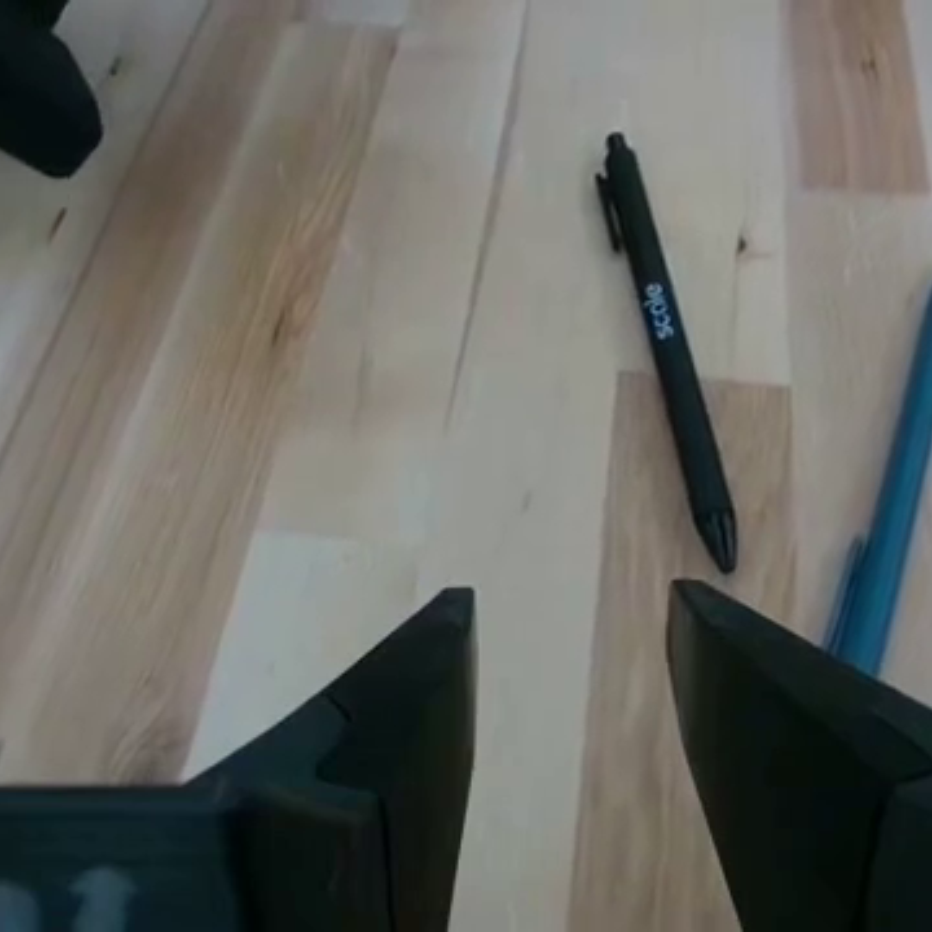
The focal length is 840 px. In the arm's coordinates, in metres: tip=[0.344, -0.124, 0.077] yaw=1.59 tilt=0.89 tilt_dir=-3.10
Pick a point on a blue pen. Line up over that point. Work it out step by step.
Blue pen: at (871, 586)
Where the gripper would land: (547, 762)
Error right in the image ~ 0.075 m
Error up in the image ~ 0.037 m
Image right, in the arm's axes = (cos(yaw), sin(yaw)) = (cos(1.59), sin(1.59)) = (-0.019, 1.000)
Image up, in the arm's axes = (-sin(yaw), cos(yaw)) = (-1.000, -0.019)
Move = error right * image right + error up * image up = 0.075 * (-0.019, 1.000) + 0.037 * (-1.000, -0.019) = (-0.038, 0.074) m
New position = tip + move = (0.344, -0.124) + (-0.038, 0.074) = (0.306, -0.050) m
Distance to move = sqrt((-0.038)**2 + 0.074**2) = 0.083 m
Lined up before the move (within 0.02 m)? 0.083 >= 0.02, so no
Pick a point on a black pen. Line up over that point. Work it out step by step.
Black pen: at (627, 216)
Where the gripper would land: (547, 762)
Error right in the image ~ 0.029 m
Error up in the image ~ 0.154 m
Image right, in the arm's axes = (cos(yaw), sin(yaw)) = (cos(1.59), sin(1.59)) = (-0.019, 1.000)
Image up, in the arm's axes = (-sin(yaw), cos(yaw)) = (-1.000, -0.019)
Move = error right * image right + error up * image up = 0.029 * (-0.019, 1.000) + 0.154 * (-1.000, -0.019) = (-0.155, 0.026) m
New position = tip + move = (0.344, -0.124) + (-0.155, 0.026) = (0.189, -0.098) m
Distance to move = sqrt((-0.155)**2 + 0.026**2) = 0.157 m
Lined up before the move (within 0.02 m)? 0.157 >= 0.02, so no
